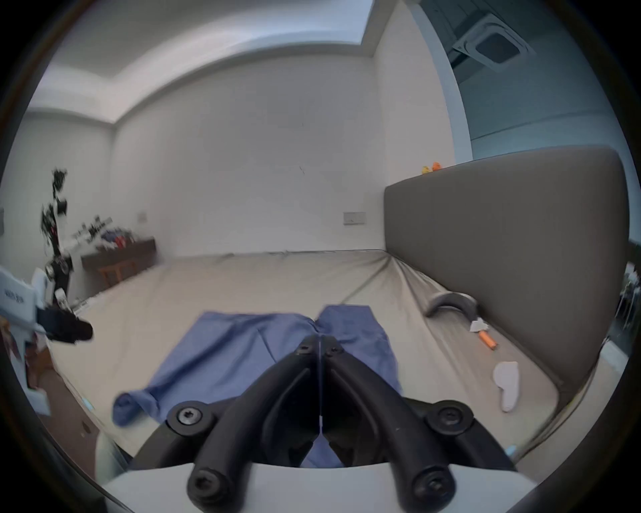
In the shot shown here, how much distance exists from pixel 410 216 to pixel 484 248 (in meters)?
0.572

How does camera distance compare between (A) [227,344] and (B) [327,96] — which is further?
(B) [327,96]

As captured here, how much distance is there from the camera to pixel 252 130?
1308 mm

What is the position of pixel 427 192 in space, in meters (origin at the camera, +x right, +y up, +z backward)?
(0.501, 0.301, -0.771)

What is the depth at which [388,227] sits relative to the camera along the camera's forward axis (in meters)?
1.380

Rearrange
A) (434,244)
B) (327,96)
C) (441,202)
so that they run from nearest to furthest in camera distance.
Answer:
1. (441,202)
2. (434,244)
3. (327,96)

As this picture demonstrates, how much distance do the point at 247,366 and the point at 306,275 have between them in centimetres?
74.8

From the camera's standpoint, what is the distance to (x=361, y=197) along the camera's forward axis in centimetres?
143.8

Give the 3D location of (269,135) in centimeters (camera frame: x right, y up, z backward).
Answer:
(-41.8, 100.3, -132.2)

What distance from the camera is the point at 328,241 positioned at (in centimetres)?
151.3

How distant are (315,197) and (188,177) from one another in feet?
3.993

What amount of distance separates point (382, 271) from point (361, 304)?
1.626ft

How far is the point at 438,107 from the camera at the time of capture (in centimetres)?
60.2

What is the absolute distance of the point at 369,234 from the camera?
149.9 centimetres

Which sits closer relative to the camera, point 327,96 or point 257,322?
point 257,322

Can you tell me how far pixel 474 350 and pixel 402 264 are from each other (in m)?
0.793

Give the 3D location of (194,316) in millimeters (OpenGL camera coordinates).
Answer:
(-493, -235, -614)

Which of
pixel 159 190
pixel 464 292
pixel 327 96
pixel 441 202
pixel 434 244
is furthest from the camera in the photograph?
pixel 159 190

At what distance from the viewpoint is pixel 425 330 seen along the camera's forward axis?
512 mm

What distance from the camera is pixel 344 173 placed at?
1398 mm

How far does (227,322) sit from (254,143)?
1408 mm

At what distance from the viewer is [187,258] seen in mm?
1540

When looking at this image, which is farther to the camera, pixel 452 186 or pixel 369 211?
pixel 369 211
